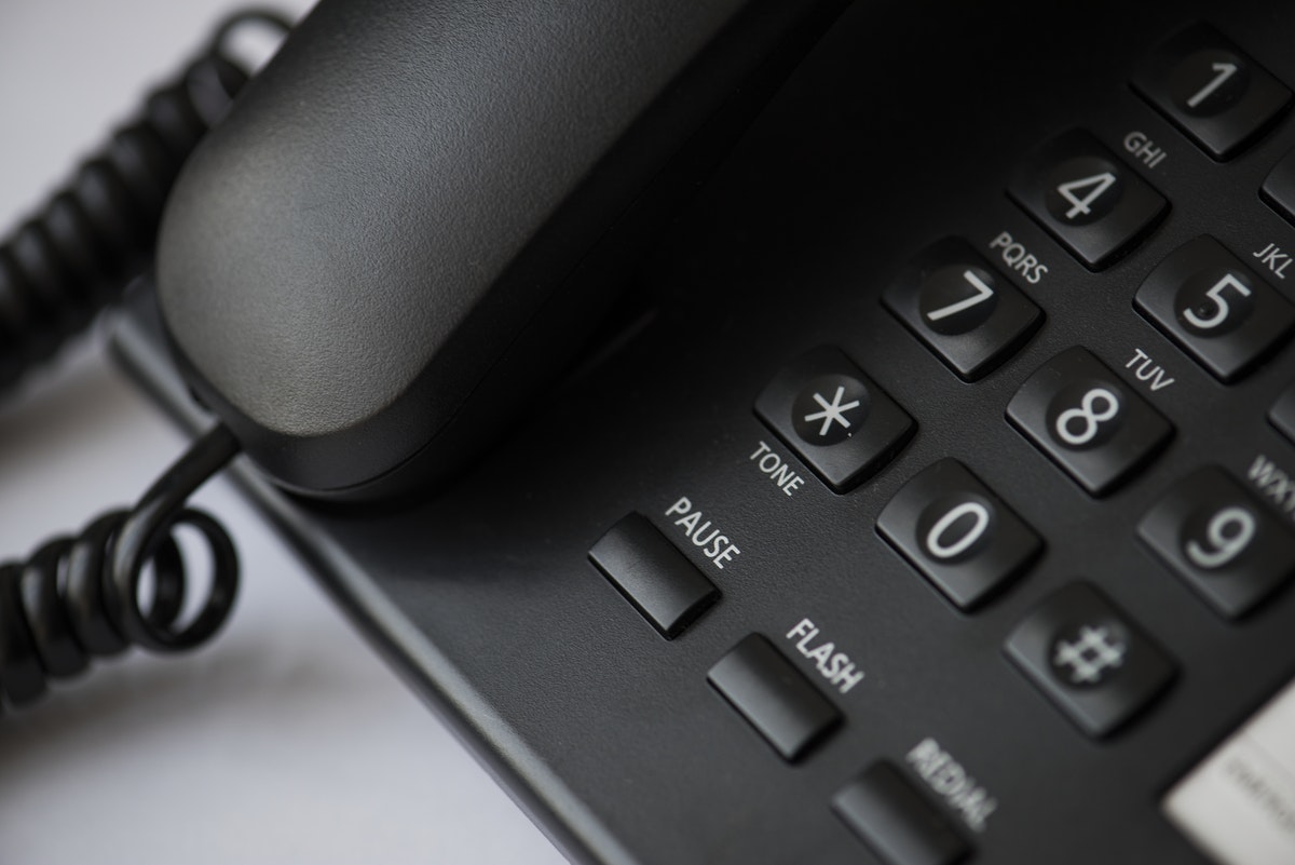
1. Let me know the depth of the star key at column 834, row 417. I need it in m.
0.192
2. What depth does the camera see the number button at column 1088, row 421 at? I need it in m.
0.184
3. Estimate the distance between the camera and the rectangular black button at column 653, row 576. I need it in m.
0.191
4. Between the number button at column 1088, row 421 and the rectangular black button at column 653, row 576, how far is it? I need it in m.
0.040
5. please estimate depth for the point at column 440, row 374
I need it in m.
0.191
6. Find the real distance, not the image one, between the point at column 440, row 374 and the star key at column 834, row 417. I need it in m.
0.035
7. Find the real distance, not the image one, between the point at column 722, row 389 and the point at column 288, row 225. I need it in m.
0.042
8. How far from the camera would you say the point at column 722, row 389 is? I need it in m.
0.200
